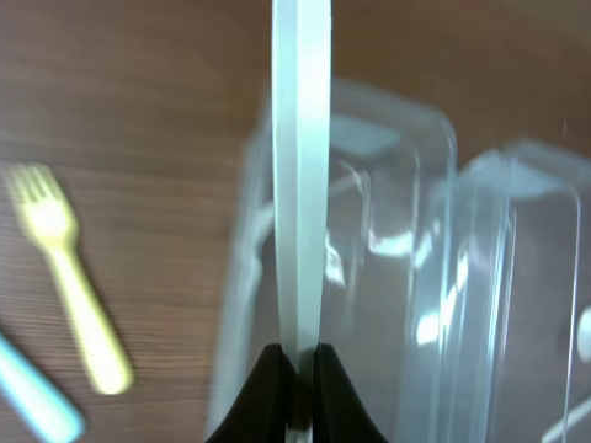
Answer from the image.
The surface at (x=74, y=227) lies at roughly 276 millimeters from the camera.
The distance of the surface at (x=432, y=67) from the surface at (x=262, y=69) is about 173 millimeters.
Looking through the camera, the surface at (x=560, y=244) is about 426 millimeters away.
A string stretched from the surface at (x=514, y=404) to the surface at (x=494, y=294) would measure 110 millimeters.
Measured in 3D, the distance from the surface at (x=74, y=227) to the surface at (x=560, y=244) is 466 millimeters.
